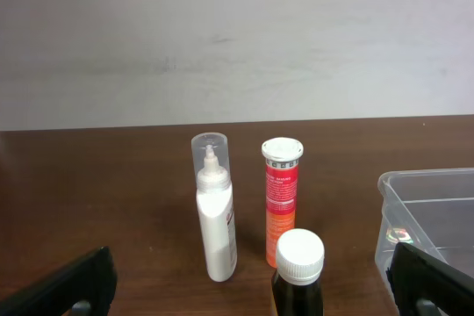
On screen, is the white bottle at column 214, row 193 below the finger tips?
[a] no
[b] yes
a
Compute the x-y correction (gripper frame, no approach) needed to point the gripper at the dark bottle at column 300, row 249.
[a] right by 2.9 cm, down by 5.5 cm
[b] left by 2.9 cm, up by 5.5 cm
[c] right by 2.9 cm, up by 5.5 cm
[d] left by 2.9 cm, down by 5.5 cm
a
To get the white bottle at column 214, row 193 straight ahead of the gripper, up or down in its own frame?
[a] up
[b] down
b
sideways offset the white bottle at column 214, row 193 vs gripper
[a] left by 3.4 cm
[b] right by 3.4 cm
a
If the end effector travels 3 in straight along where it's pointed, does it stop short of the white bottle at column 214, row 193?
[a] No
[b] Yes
b
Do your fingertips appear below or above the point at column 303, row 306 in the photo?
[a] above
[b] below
a
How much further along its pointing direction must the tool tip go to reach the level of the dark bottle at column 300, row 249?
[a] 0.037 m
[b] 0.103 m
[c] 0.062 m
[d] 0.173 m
c
